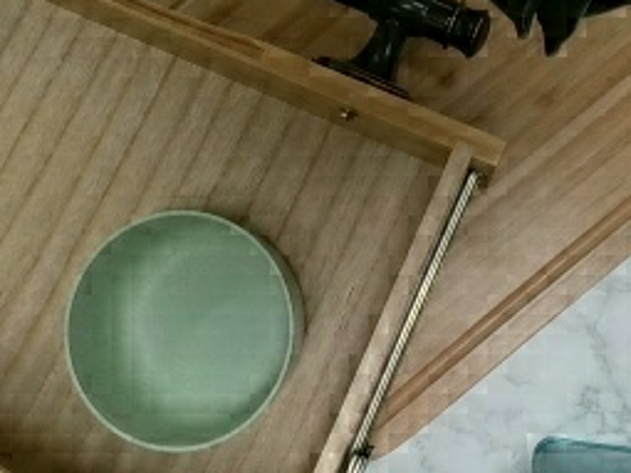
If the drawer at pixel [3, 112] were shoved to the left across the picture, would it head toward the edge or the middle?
the edge

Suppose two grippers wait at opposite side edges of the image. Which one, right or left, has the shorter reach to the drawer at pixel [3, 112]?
left

